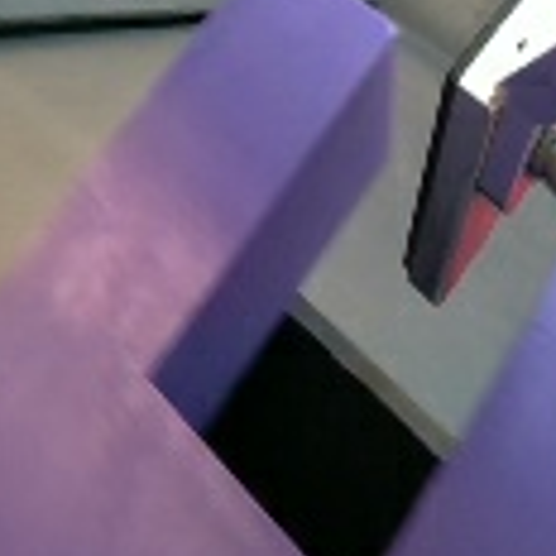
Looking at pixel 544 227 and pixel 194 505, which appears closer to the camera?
pixel 194 505

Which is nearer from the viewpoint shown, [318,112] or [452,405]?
[318,112]

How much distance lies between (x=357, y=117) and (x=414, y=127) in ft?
0.98

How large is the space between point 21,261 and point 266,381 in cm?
5.4

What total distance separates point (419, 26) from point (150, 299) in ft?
1.56

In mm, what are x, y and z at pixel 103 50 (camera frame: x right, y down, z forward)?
(-80, -78, 333)

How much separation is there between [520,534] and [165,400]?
0.167 feet

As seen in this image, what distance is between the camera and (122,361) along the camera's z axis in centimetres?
11.4

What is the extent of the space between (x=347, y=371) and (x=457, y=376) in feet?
0.42

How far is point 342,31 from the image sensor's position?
135mm

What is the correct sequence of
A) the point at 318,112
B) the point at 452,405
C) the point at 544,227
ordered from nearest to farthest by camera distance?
the point at 318,112 < the point at 452,405 < the point at 544,227

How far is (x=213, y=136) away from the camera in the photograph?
128 millimetres

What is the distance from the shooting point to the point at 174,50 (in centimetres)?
36.7

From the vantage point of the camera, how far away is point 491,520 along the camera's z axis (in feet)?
0.33

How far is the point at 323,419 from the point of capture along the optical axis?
0.485 feet

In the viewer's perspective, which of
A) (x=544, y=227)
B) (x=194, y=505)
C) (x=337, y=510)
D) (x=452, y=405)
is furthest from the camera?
(x=544, y=227)

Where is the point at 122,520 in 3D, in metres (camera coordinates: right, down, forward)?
(-0.022, 0.026, 0.106)

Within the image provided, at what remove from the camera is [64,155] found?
25.9 centimetres

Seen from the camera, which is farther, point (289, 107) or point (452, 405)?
point (452, 405)

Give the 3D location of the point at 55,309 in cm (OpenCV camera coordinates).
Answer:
(-3.6, 0.4, 11.9)

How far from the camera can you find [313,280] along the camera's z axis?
26.8 cm

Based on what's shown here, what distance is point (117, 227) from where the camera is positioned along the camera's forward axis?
12.3cm

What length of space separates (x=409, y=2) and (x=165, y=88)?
457 millimetres
